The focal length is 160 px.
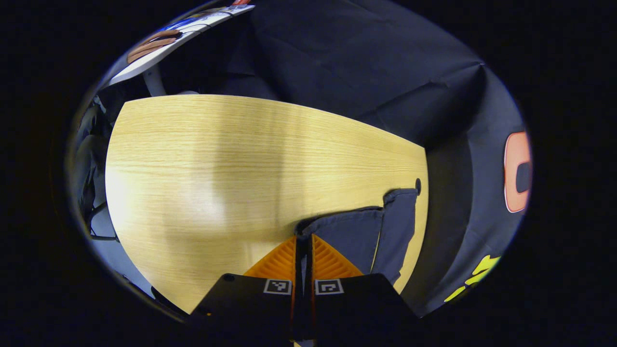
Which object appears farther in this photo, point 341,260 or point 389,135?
point 389,135

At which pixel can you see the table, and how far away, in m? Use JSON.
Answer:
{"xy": [202, 158], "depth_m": 0.108}

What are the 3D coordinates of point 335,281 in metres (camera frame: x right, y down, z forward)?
(0.015, 0.062, 0.062)

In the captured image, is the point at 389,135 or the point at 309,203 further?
the point at 389,135

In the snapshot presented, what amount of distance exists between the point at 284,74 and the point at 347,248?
2.280 feet

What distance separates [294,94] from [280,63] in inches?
7.48

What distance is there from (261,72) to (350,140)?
0.66 m

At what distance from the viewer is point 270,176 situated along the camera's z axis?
0.461 ft

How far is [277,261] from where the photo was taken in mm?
94

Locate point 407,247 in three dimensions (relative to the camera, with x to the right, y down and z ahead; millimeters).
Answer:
(274, 218, 313)

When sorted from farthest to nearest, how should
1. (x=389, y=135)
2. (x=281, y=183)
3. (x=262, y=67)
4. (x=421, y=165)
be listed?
(x=262, y=67), (x=421, y=165), (x=389, y=135), (x=281, y=183)

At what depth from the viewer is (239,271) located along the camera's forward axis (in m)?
0.12

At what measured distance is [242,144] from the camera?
0.419ft

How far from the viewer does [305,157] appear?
0.16 meters

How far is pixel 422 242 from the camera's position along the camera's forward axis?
41.5 cm

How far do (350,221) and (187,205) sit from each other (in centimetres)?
18.3

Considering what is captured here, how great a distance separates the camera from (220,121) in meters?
0.12

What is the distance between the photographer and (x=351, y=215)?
186 millimetres
